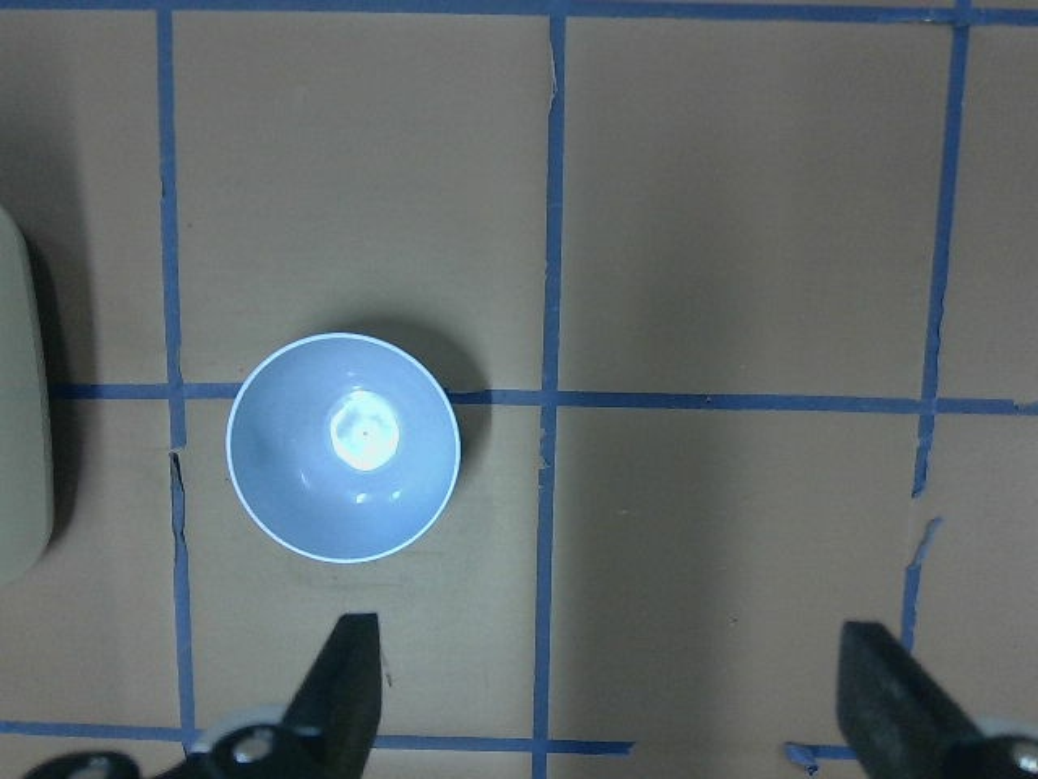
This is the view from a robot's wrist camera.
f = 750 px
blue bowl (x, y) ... x=343, y=445
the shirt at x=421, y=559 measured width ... Can't see any shirt
